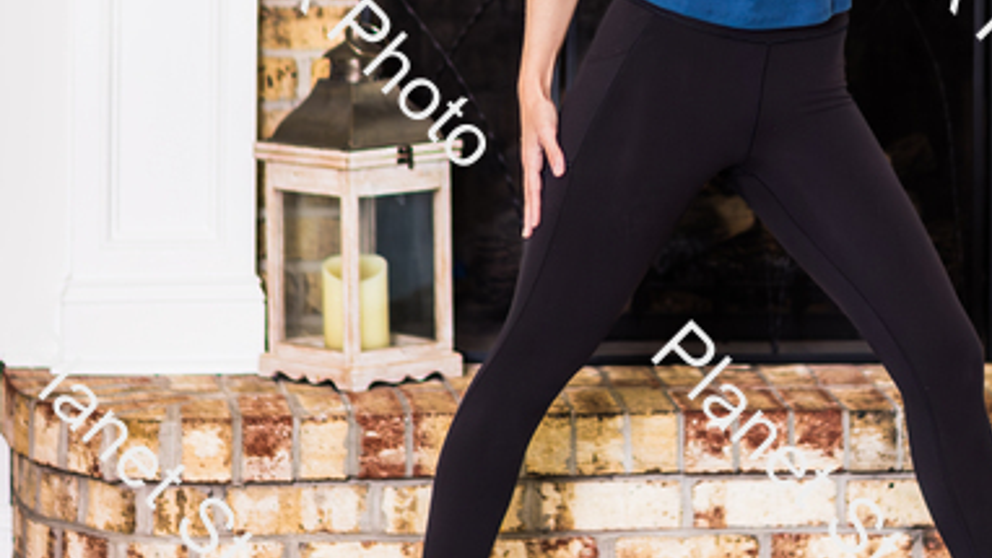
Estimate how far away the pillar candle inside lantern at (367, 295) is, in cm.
516.4
